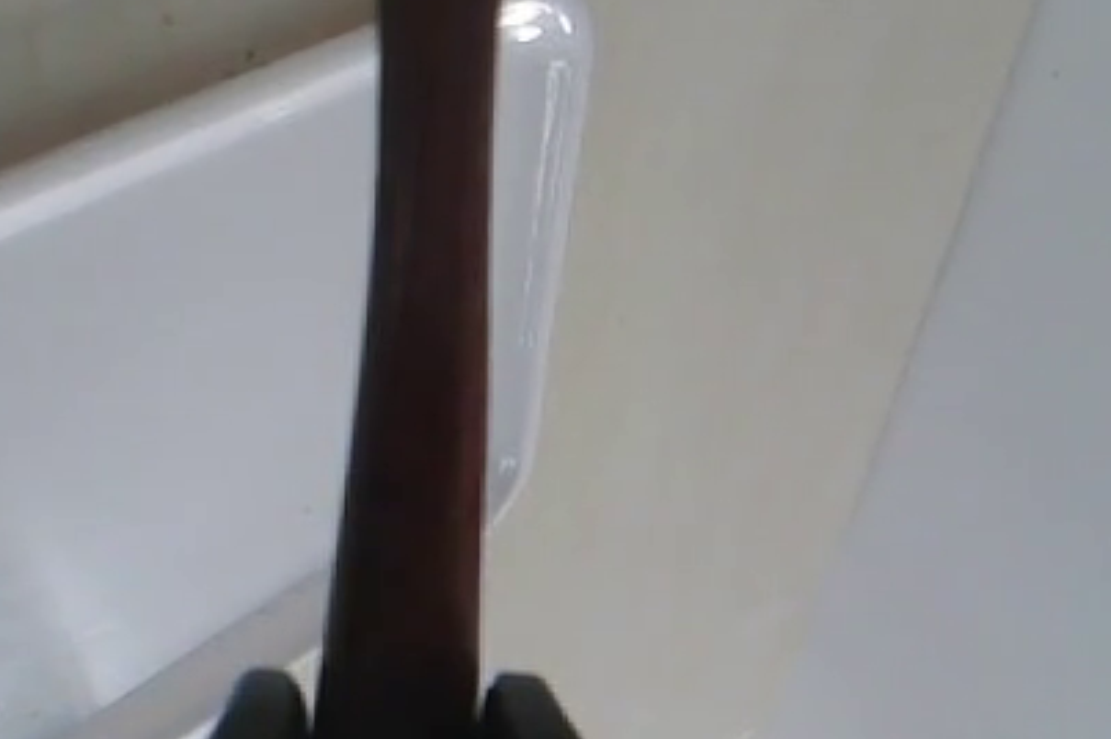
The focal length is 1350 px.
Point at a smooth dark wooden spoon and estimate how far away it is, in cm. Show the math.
Pixel: (395, 707)
Endpoints: (356, 417), (485, 425)
Span in pixels = √((485 − 356)² + (425 − 417)²) = 129 px
True span ≈ 1.1 cm
Distance from the camera = focal length × true span ÷ span in pixels = 1350 × 1.1 ÷ 129 = 11.5 cm
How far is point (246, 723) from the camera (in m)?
0.105
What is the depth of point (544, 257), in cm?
36.9
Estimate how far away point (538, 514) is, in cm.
47.2
